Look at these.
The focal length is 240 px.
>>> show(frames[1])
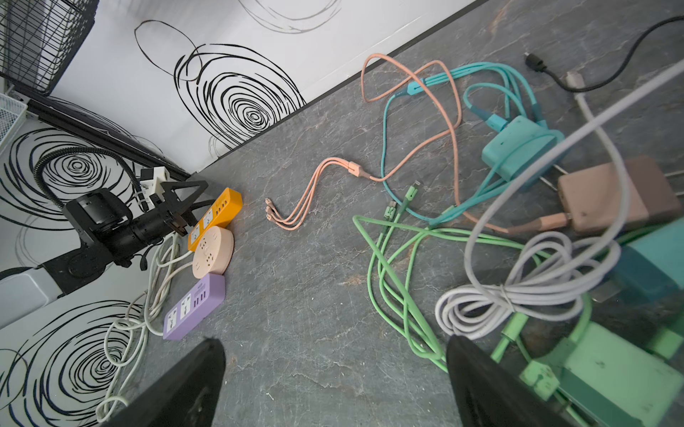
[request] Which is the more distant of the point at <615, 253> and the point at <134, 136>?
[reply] The point at <134, 136>.
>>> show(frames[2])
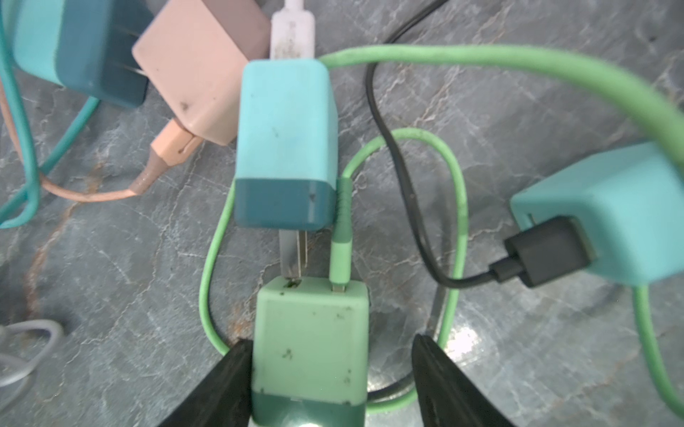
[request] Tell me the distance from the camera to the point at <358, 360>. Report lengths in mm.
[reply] 76 millimetres.
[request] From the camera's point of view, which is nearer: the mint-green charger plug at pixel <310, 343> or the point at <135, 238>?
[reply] The mint-green charger plug at pixel <310, 343>.
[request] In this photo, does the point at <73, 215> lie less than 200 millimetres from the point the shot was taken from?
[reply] Yes.
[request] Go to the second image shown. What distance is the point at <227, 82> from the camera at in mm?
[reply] 82 millimetres.
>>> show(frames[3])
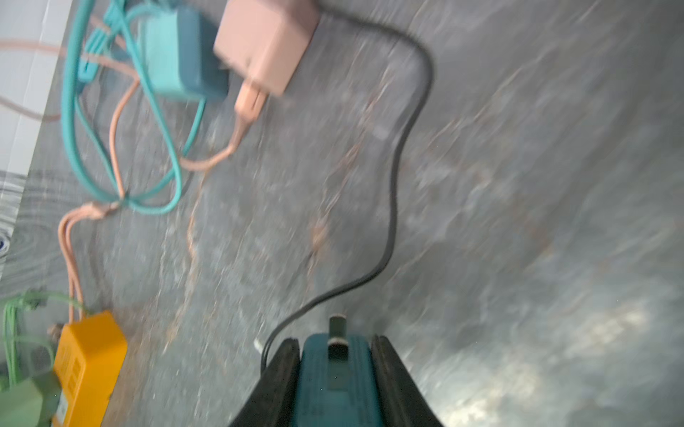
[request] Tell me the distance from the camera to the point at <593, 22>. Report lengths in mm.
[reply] 84 millimetres.
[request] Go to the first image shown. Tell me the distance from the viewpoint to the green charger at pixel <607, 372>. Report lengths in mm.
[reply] 136 millimetres.
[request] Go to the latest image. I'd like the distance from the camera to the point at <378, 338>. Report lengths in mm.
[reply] 88 millimetres.
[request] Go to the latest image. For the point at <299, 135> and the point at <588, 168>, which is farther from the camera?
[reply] The point at <299, 135>.
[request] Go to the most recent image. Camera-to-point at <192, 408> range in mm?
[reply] 191 millimetres.
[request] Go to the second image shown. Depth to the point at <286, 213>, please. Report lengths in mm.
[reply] 66 millimetres.
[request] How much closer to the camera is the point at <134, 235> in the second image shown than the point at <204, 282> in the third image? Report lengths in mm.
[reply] 63 millimetres.
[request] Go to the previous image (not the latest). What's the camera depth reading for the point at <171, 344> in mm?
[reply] 114 millimetres.
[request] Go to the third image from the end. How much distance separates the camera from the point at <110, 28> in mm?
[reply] 444 millimetres.
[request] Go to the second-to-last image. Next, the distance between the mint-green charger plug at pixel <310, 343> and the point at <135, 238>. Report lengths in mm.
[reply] 100 millimetres.
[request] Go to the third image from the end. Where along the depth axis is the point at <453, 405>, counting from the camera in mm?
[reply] 190 millimetres.
